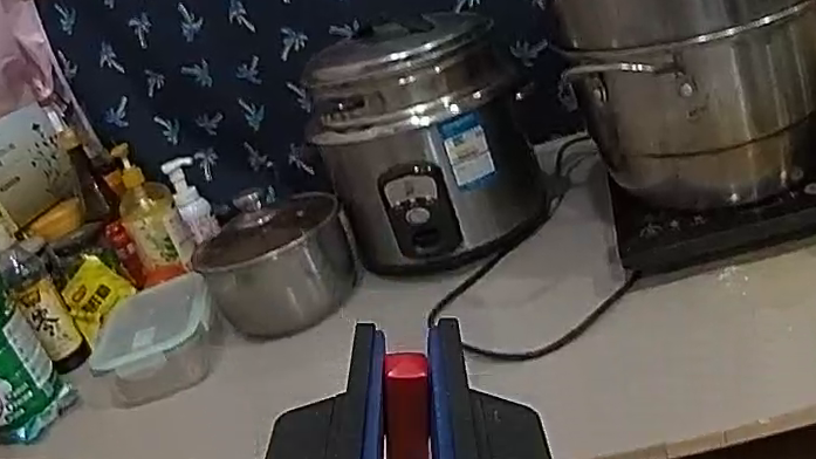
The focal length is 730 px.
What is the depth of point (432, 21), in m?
0.826
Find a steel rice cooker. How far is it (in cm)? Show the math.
Location: (419, 139)
Endpoints: (383, 23), (465, 258)
Size in the image = sqrt((465 - 383)^2 + (258 - 23)^2) = 249 px
Real size ≈ 28.1 cm
Depth = focal length * real size / size in the image = 730 * 28.1 / 249 = 82.4 cm
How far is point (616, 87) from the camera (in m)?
0.635
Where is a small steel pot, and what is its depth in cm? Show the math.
Location: (276, 272)
Endpoints: (210, 291), (350, 247)
Size in the image = sqrt((350 - 210)^2 + (291 - 247)^2) = 147 px
Real size ≈ 17.2 cm
Depth = focal length * real size / size in the image = 730 * 17.2 / 147 = 85.4 cm
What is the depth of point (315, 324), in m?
0.820
